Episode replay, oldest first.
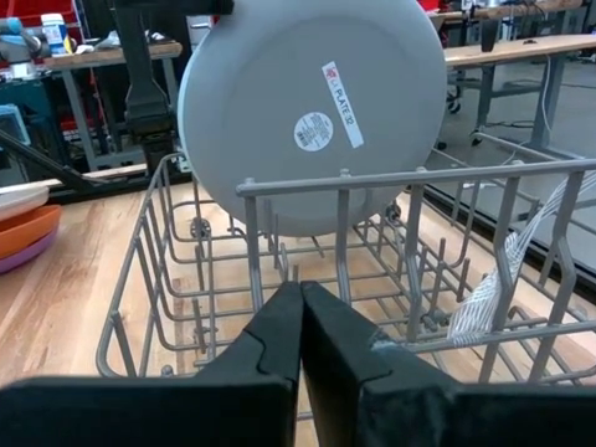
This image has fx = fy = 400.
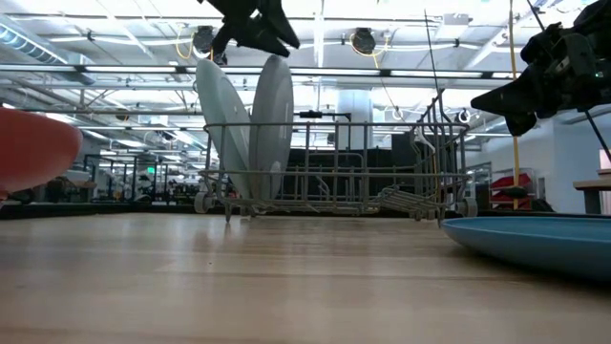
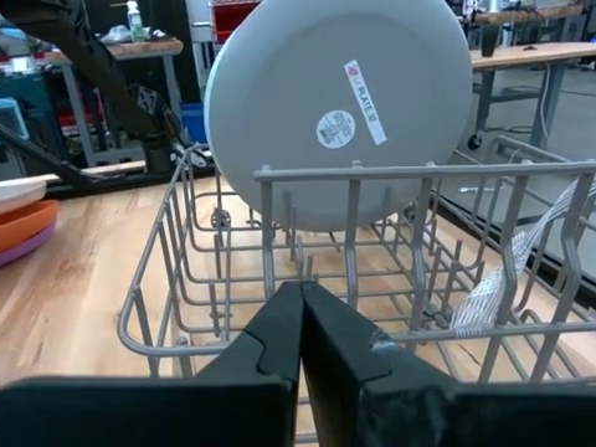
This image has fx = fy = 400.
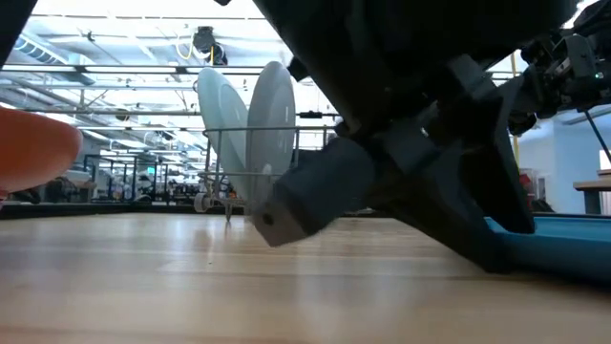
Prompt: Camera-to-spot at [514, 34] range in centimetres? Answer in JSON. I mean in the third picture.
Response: {"value_cm": 310.0}

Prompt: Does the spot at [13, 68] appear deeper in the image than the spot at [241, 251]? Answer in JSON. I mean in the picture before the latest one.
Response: {"value": true}

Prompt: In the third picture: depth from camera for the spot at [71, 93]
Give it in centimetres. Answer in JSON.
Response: {"value_cm": 226.4}

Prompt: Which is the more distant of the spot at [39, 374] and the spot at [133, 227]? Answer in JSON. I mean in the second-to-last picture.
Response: {"value": "spot at [133, 227]"}

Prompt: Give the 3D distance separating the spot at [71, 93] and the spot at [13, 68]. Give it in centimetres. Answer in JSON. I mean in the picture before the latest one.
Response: {"value_cm": 31.1}

